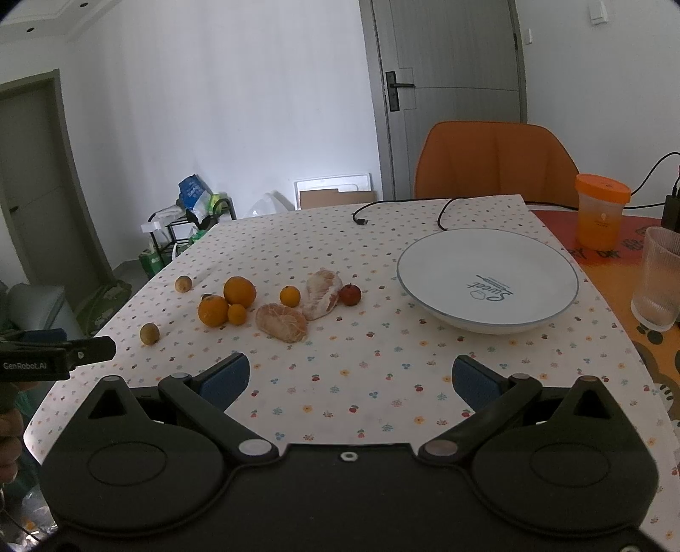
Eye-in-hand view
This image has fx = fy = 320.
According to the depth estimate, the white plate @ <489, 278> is 36 cm from the camera.
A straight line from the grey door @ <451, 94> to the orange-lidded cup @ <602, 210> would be 145 cm long.
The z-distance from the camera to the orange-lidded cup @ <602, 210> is 37 cm.
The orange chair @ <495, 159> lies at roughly 76 cm from the camera.
